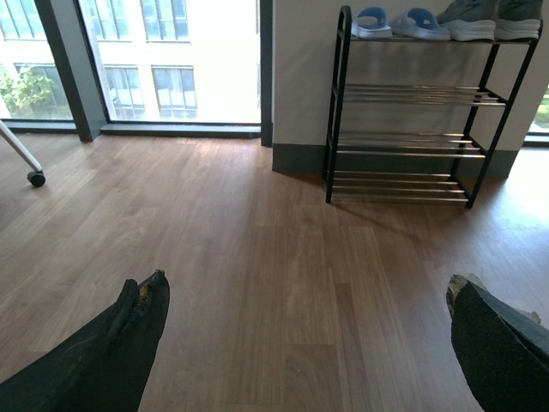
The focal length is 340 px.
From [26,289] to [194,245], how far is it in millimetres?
400

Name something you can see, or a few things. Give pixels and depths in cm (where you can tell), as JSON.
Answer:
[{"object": "castor", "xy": [37, 179], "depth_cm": 119.6}, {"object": "window", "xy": [172, 60]}]

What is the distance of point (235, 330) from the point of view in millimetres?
709

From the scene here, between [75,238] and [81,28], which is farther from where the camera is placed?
[81,28]

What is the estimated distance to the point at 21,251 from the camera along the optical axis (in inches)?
35.89

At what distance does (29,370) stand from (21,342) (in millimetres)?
807

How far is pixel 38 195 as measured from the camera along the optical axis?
1.16 metres

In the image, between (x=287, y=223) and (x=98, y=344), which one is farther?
(x=287, y=223)

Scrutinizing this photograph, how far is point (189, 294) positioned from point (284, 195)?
495mm

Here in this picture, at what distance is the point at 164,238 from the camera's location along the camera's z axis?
0.96m

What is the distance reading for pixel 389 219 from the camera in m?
1.03

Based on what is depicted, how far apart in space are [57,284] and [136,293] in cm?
88.6

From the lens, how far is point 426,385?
60.2 cm

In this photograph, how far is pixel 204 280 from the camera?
0.83 metres

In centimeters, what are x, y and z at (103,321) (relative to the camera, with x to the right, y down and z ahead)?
(-3.8, 2.4, 7.5)

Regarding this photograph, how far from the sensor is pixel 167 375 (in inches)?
24.79

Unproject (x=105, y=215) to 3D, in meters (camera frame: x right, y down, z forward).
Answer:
(-0.516, 0.014, 1.045)

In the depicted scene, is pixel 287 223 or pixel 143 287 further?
pixel 287 223
